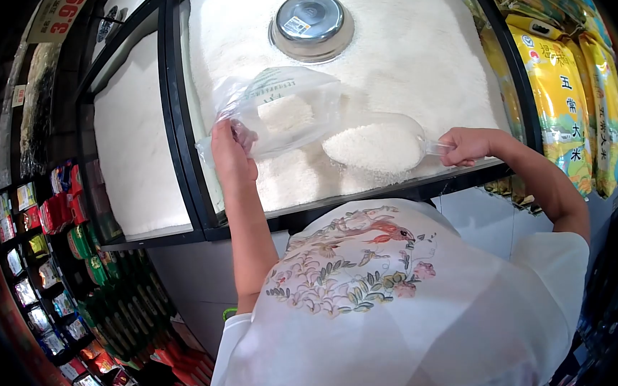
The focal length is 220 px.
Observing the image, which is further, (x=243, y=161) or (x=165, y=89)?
(x=165, y=89)

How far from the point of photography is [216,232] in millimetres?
466

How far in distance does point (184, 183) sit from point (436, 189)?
518 millimetres

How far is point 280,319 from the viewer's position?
182 millimetres

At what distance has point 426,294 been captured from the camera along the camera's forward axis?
0.514ft

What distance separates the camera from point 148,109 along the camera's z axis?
24.04 inches

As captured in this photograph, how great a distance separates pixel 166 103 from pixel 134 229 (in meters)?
0.655

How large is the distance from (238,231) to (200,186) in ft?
0.701

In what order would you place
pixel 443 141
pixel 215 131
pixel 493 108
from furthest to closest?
pixel 493 108, pixel 443 141, pixel 215 131

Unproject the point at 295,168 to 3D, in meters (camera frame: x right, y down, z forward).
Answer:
(-0.031, -0.056, 0.499)

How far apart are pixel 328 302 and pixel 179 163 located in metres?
0.435

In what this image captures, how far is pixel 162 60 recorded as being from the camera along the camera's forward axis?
0.390 meters

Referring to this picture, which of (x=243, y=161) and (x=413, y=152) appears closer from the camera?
(x=243, y=161)

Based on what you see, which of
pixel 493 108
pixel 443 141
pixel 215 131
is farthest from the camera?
pixel 493 108

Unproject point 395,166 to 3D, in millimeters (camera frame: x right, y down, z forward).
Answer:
(144, -44, 348)

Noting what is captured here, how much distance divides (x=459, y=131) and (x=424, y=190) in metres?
0.122

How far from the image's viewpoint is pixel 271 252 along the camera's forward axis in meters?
0.353

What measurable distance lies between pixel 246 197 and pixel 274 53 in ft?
1.184

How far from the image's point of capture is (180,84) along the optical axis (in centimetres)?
41.0

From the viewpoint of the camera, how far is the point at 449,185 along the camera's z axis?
34.1 cm

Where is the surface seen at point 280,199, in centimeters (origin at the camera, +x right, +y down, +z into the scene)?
(-6.3, 1.5, 49.7)

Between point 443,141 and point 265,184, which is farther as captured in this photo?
point 265,184

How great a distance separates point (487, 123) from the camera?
1.258ft
